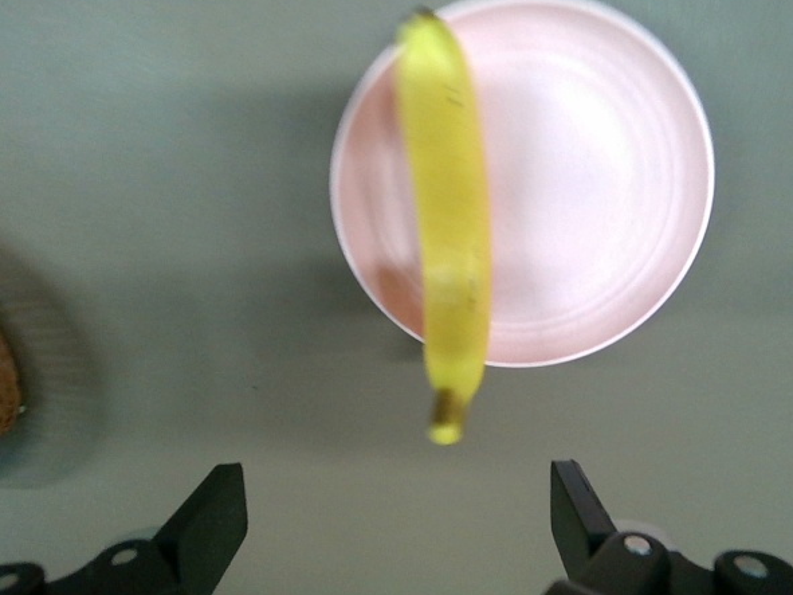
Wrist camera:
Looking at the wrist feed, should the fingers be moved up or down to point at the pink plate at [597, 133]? up
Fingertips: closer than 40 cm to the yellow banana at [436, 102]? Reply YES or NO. YES
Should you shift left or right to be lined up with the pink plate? right
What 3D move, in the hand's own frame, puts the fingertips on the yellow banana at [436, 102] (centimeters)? 1.4 cm right, then 13.7 cm up, then 10.9 cm forward
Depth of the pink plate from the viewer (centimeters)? approx. 27.1 cm
